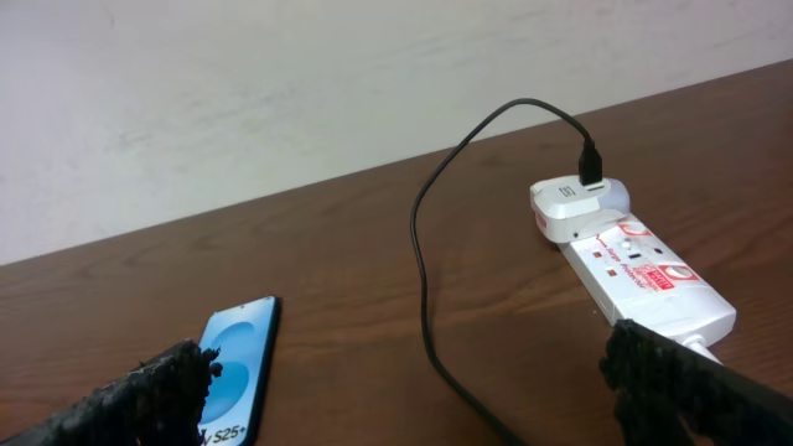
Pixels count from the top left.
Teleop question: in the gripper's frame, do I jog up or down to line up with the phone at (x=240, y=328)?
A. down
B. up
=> A. down
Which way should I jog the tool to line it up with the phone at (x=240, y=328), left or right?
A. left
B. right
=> A. left
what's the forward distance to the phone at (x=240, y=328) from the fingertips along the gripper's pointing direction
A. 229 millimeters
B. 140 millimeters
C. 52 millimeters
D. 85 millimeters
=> A. 229 millimeters
